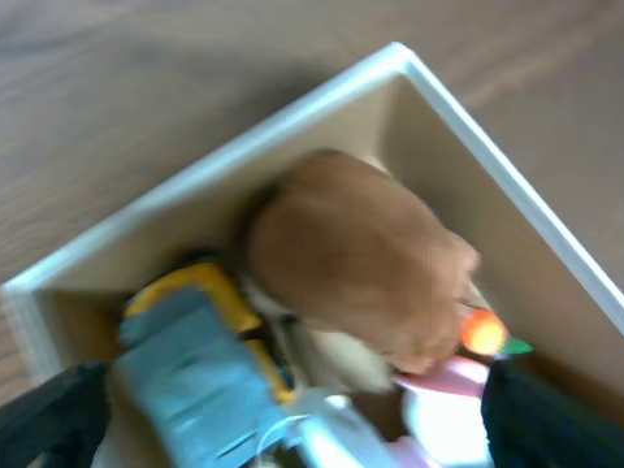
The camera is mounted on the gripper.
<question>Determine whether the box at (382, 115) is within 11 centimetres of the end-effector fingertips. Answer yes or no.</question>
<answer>no</answer>
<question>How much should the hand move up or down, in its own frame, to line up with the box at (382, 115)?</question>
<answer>up 3.3 centimetres</answer>
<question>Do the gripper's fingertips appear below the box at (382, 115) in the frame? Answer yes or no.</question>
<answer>yes</answer>
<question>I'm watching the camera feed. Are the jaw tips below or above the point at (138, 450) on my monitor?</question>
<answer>above</answer>
